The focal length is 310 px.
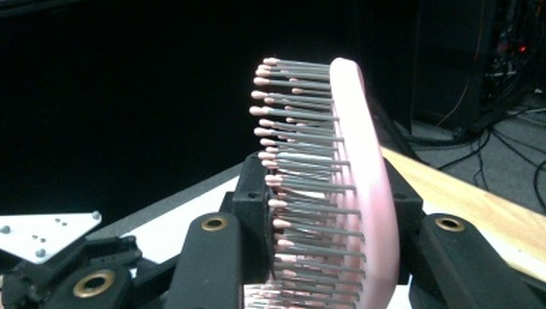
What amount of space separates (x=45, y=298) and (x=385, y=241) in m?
0.312

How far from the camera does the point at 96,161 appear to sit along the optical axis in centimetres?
116.9

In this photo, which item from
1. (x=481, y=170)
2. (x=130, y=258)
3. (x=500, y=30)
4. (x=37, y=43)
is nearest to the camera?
(x=130, y=258)

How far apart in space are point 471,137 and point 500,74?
1.124 feet

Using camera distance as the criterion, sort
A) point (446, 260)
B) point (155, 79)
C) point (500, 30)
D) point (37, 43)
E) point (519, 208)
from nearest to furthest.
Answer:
point (446, 260)
point (519, 208)
point (37, 43)
point (155, 79)
point (500, 30)

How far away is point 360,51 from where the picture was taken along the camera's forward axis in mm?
1383

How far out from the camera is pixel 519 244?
0.359 meters

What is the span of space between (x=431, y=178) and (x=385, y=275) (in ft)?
1.603

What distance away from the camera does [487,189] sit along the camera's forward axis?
1.205 metres

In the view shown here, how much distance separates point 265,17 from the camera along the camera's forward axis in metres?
1.221

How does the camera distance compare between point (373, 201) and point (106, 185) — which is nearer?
point (373, 201)

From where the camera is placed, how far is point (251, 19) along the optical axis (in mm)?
1201

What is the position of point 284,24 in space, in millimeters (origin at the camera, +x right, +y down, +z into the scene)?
(48, -536, 1271)

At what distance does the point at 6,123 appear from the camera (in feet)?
3.221

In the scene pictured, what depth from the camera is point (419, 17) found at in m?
1.246

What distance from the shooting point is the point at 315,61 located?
1.420 meters

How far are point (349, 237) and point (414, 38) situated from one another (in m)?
1.433

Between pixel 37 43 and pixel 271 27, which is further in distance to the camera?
pixel 271 27

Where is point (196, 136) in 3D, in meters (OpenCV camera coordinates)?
(-0.323, -0.078, 1.322)

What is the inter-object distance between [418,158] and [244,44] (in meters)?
0.944

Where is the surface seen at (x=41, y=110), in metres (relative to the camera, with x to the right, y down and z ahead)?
(-0.747, -0.141, 1.011)

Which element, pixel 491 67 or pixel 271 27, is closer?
pixel 271 27

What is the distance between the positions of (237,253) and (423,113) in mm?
1675
